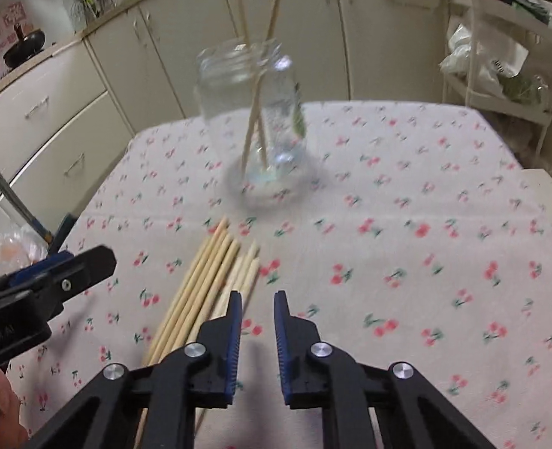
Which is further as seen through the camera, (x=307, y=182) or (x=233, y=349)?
(x=307, y=182)

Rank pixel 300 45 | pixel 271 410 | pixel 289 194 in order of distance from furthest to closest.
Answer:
pixel 300 45 > pixel 289 194 > pixel 271 410

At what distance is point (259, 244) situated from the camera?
0.191m

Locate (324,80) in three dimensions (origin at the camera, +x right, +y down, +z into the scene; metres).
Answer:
(0.185, -0.527, 0.850)

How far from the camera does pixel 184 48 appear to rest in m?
0.839

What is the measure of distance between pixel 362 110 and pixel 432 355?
272 mm

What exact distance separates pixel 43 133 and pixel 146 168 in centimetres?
96.5

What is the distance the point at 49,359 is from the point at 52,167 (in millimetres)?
1070

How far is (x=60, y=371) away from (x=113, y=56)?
1314 millimetres

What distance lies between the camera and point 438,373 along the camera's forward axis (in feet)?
0.349

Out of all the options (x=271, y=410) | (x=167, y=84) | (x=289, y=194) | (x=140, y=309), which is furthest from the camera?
(x=167, y=84)

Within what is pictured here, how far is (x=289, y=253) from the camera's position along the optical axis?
181 mm

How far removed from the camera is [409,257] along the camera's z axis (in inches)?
6.27

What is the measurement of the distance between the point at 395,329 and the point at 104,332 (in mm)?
201

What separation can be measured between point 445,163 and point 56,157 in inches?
50.35

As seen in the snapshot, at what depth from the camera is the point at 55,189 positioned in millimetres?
835

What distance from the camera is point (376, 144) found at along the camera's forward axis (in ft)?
0.803

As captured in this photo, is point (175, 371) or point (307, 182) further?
point (307, 182)

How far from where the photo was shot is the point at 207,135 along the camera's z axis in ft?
1.037

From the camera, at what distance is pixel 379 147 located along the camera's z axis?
240 mm

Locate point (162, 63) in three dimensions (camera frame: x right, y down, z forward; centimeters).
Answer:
(-47.0, -70.1, 90.2)

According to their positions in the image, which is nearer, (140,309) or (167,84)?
(140,309)

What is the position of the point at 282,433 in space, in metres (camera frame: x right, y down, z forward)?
(0.005, 0.107, 0.104)
